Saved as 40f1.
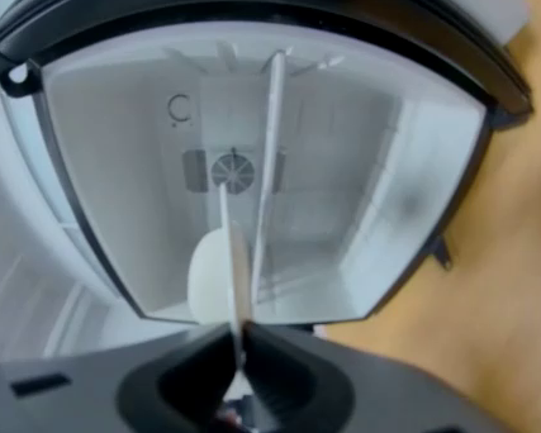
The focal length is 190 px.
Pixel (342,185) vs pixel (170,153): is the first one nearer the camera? no
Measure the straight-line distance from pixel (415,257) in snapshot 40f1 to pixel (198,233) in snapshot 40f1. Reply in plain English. Looks like 16.3 inches.
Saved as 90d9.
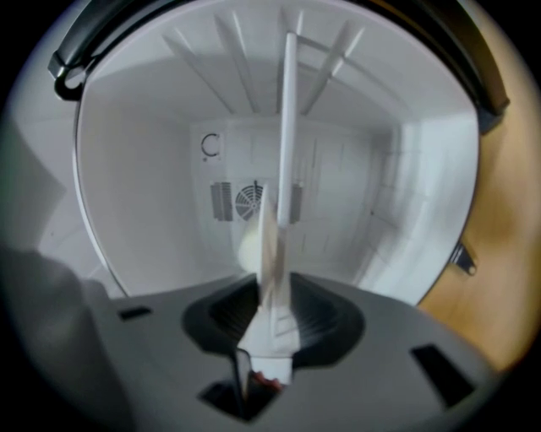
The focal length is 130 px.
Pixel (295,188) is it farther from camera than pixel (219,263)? no
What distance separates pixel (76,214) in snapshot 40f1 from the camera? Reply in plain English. Maybe 5.5 inches.
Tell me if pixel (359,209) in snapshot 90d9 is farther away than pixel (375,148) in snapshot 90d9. yes
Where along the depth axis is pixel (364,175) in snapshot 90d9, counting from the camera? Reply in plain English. Somewhere near 8.9 inches.
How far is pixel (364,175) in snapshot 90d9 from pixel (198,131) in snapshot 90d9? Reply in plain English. Roughly 13.7 inches.
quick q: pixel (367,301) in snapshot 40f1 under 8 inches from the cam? no
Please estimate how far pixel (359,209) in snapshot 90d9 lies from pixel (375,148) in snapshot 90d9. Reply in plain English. It comes to 5.3 inches.
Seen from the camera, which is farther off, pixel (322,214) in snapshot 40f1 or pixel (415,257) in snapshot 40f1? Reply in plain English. Pixel (322,214) in snapshot 40f1 sits farther back.
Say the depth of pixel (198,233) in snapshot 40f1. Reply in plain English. The camera is 16.6 inches from pixel (198,233) in snapshot 40f1.
